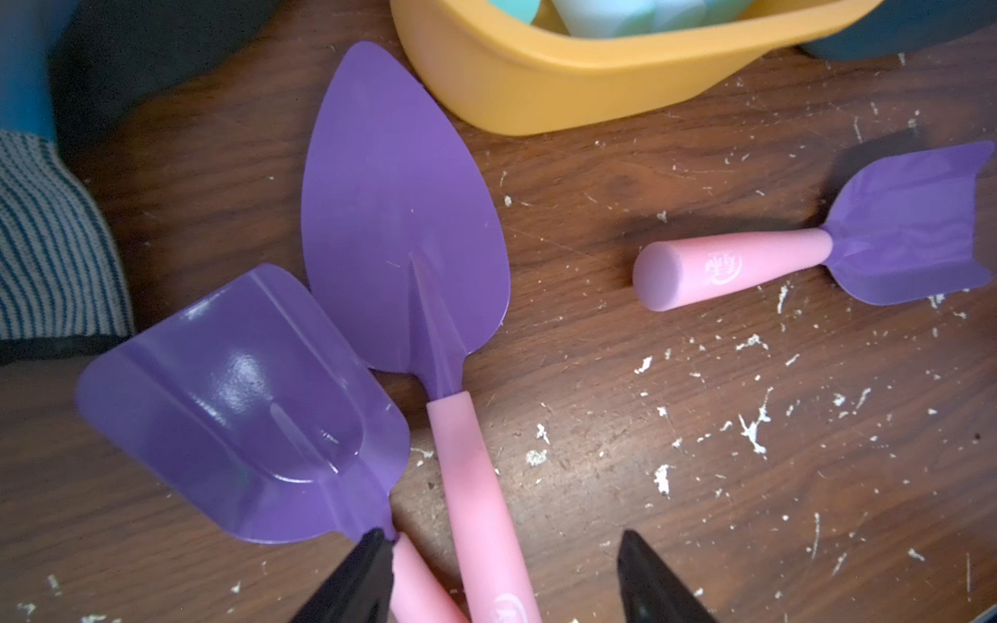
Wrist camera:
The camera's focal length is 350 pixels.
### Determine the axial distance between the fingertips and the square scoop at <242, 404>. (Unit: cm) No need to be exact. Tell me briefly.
I'd say 3 centimetres.

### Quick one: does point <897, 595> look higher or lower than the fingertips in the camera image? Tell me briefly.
Point <897, 595> is lower in the camera image.

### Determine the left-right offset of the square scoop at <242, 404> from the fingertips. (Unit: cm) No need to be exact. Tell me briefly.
Something like 8 centimetres left.

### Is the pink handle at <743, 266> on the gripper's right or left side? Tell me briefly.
right

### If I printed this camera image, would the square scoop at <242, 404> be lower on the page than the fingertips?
No.

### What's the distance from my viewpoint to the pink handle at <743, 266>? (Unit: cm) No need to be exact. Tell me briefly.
Somewhere near 14 centimetres.

